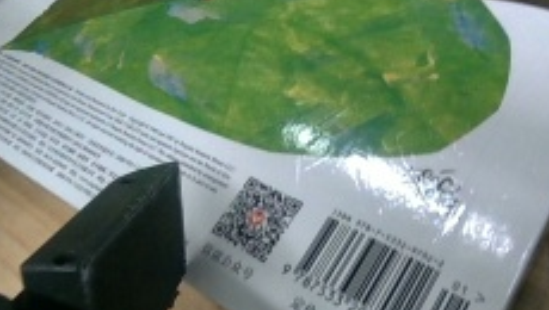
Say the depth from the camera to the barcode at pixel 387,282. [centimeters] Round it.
8

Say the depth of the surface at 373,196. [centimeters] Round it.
9

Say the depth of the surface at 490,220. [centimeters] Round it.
8

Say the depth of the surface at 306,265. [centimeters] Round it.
9

